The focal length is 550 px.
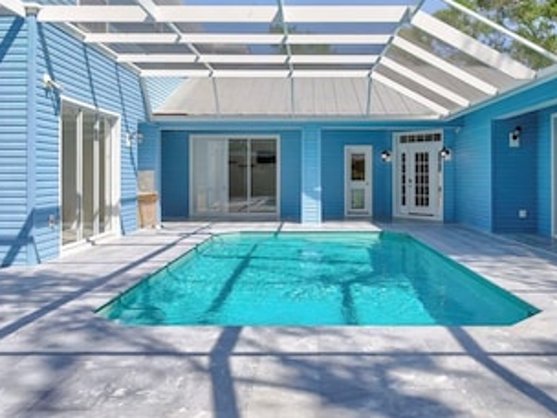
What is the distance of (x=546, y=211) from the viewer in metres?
10.1

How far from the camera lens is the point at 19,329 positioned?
4559 millimetres

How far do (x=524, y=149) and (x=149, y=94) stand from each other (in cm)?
787

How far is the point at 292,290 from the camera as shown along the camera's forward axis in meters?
6.71

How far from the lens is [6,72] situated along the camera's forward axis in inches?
285

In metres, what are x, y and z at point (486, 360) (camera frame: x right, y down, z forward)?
(1.41, 1.02, 3.71)

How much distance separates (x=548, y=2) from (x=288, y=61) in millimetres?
10617

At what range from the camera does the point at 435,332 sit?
4331mm

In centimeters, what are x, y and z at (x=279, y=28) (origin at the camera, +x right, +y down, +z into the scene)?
(3, -269, 809)

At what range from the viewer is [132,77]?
1111 cm

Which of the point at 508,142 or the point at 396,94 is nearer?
the point at 508,142

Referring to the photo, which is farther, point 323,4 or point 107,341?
point 323,4

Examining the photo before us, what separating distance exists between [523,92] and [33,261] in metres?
7.66

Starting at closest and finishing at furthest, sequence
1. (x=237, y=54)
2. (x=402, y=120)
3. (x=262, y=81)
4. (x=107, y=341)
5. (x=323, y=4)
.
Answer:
(x=107, y=341), (x=323, y=4), (x=237, y=54), (x=402, y=120), (x=262, y=81)

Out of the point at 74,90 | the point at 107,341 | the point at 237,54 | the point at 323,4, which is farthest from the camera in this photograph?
the point at 237,54

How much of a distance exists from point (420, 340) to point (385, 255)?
5171 mm

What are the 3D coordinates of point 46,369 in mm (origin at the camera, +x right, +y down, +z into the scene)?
(-1472, 1016, 3695)

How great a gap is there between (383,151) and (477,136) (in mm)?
3096

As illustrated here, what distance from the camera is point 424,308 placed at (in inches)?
232

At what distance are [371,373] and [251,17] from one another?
15.9 feet

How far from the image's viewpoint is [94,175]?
9534 millimetres

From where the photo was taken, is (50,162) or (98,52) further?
(98,52)

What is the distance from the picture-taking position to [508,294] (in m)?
5.57
